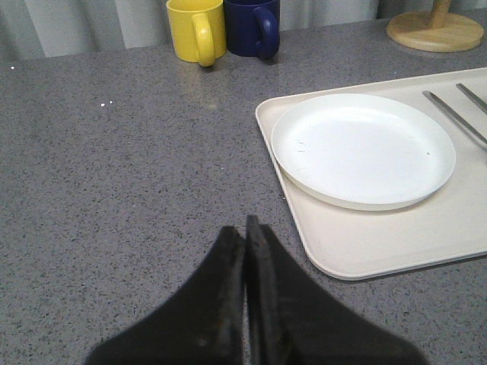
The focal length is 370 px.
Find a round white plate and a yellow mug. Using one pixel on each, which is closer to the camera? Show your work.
Round white plate: at (362, 152), depth: about 40.5 cm
Yellow mug: at (196, 20), depth: about 53.7 cm
Depths: 40.5 < 53.7
Closer to the camera: round white plate
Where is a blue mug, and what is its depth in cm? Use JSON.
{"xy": [251, 19], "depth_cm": 55.7}
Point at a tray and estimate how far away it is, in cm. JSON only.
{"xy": [352, 245], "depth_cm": 31.8}
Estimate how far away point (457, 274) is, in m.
0.29
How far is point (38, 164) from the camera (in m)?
0.42
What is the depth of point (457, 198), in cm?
35.0
